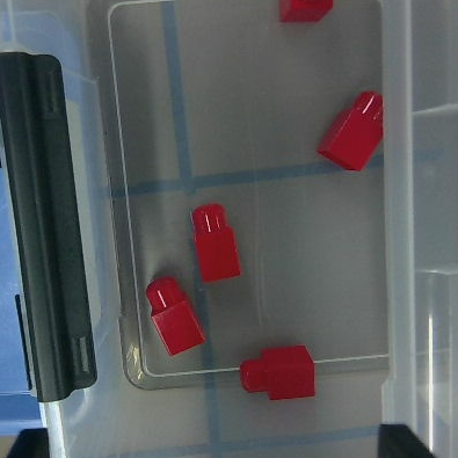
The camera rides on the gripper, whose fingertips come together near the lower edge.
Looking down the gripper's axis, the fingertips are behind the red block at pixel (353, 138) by 9.9 inches.
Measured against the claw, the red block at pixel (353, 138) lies right.
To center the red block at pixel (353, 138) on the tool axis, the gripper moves 4.8 inches to the right and 4.3 inches up.
